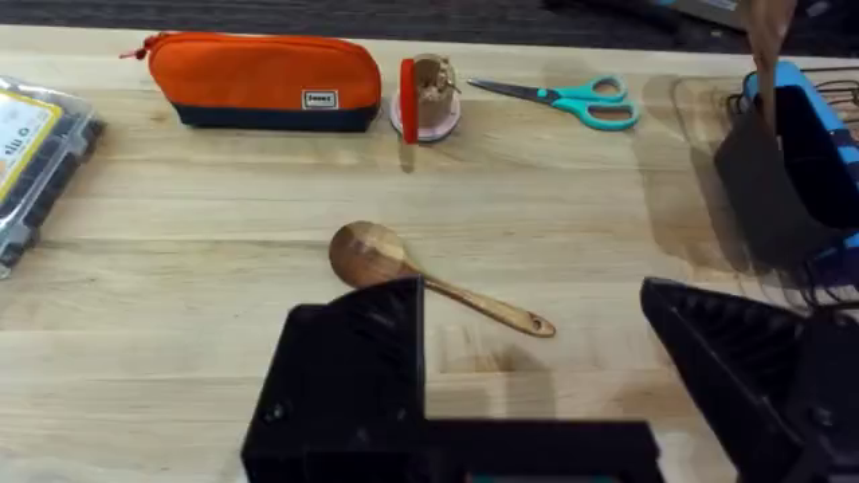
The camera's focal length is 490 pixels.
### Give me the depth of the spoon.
19.6 inches

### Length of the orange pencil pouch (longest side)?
9.1 inches

